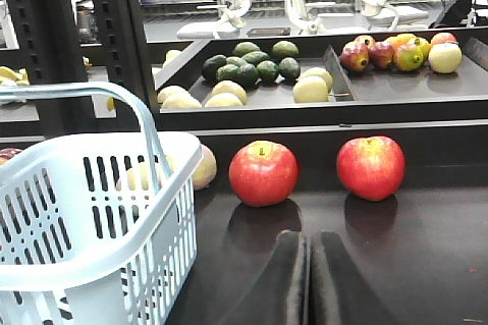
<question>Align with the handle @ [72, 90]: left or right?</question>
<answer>Left for the handle @ [72, 90].</answer>
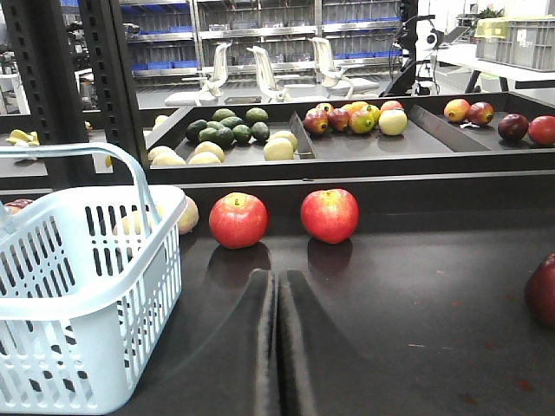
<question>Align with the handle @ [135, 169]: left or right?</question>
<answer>Left for the handle @ [135, 169].</answer>
